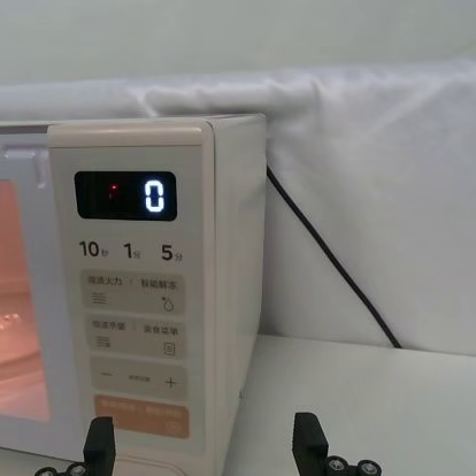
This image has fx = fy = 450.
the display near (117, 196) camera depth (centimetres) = 22.3
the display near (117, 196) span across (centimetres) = 2.3
